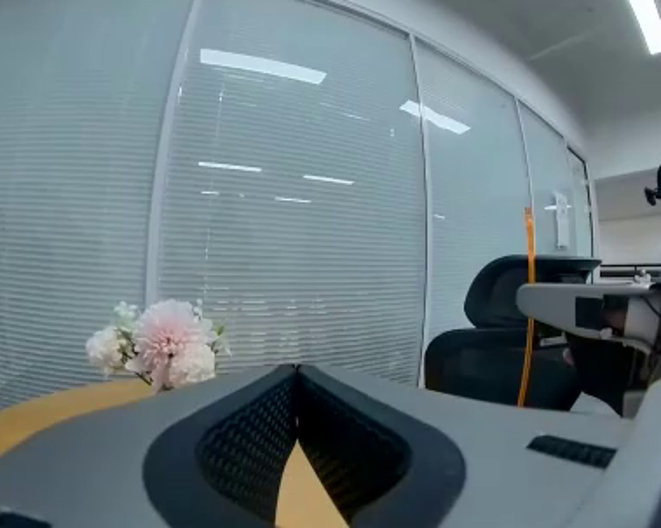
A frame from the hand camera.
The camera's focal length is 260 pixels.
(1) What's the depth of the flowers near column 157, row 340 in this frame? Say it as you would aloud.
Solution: One hundred ninety-three millimetres
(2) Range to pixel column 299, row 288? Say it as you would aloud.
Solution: Nine hundred twenty-four millimetres
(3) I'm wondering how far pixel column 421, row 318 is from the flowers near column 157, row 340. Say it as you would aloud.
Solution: One thousand one hundred fifty millimetres
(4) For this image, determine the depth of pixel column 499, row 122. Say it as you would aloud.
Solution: One thousand five hundred one millimetres
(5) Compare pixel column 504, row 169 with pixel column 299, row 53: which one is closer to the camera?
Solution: Pixel column 299, row 53
